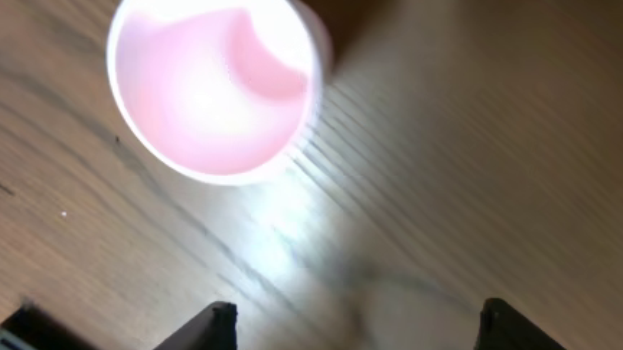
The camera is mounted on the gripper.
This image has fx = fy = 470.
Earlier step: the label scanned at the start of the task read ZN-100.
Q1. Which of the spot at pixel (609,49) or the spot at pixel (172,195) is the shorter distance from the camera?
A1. The spot at pixel (609,49).

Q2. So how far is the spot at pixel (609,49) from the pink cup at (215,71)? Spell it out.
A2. Eight inches.

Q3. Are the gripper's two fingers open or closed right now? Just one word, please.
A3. Open

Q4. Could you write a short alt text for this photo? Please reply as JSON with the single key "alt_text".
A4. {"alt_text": "A pink cup on a brown wooden surface, seen from a gripper's camera with dark fingertips at the bottom edge"}

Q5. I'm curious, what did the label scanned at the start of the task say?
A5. ZN-100

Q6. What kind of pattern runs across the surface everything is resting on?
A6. Dark, streaky wood grain

